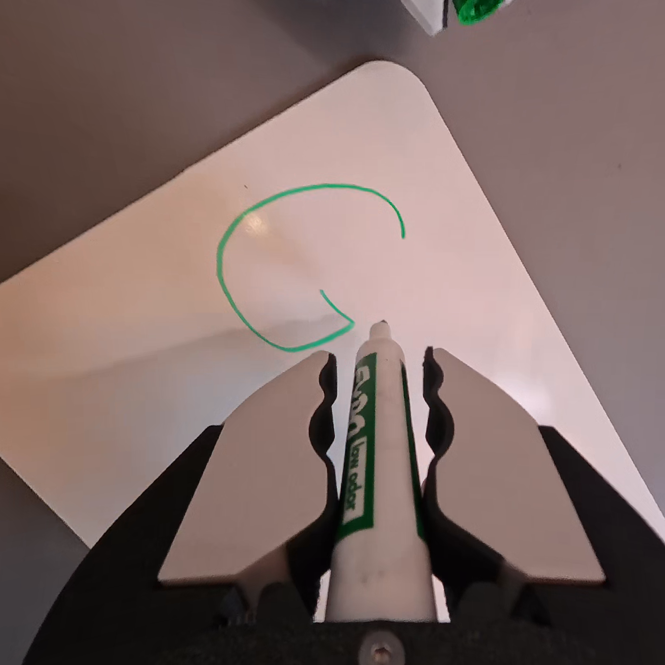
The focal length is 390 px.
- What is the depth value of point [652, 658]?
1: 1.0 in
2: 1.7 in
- 2
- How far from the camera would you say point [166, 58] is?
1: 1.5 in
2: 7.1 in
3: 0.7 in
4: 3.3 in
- 2
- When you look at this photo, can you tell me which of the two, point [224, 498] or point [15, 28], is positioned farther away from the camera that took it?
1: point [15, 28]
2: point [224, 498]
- 1
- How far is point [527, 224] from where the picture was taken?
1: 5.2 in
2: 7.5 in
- 2
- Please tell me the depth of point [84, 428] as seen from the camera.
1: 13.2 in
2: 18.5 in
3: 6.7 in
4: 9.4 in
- 3
